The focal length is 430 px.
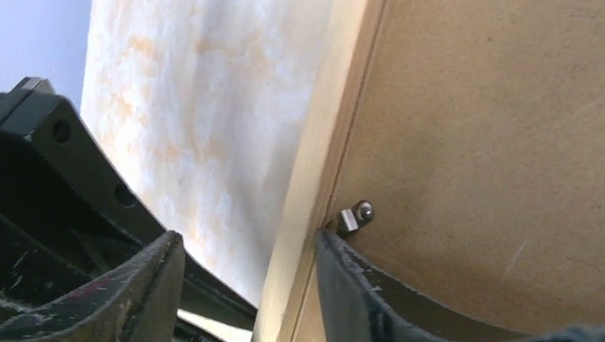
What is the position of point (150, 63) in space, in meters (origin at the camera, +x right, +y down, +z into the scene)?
(-0.108, -0.076, 0.295)

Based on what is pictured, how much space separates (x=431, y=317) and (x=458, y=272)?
0.04 m

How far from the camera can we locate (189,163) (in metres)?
0.25

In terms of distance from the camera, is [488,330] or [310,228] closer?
[488,330]

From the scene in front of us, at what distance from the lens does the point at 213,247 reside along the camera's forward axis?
0.748ft

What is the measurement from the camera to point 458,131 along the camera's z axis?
0.12 meters

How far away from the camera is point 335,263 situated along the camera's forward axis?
0.367 feet

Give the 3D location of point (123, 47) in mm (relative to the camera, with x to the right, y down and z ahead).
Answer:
(-146, -101, 336)

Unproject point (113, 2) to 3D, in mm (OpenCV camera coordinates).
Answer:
(-163, -146, 355)

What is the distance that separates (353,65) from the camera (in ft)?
0.45

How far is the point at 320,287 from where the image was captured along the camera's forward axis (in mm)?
131

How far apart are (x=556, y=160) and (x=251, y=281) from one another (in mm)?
139

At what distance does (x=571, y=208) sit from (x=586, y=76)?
0.096 feet

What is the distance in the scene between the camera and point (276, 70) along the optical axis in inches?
7.46

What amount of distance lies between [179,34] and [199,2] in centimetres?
2.8

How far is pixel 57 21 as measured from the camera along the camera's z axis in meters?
0.43

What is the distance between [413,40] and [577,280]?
0.07m

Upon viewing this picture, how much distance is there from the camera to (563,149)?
4.05 inches

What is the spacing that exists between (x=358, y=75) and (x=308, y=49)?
0.04 m

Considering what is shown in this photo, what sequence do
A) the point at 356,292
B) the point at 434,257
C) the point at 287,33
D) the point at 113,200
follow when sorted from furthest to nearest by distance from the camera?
the point at 287,33
the point at 113,200
the point at 434,257
the point at 356,292

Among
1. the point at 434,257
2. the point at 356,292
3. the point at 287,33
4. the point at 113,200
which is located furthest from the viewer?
the point at 287,33

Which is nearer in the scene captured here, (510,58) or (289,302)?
(510,58)

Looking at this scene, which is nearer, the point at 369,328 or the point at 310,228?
the point at 369,328
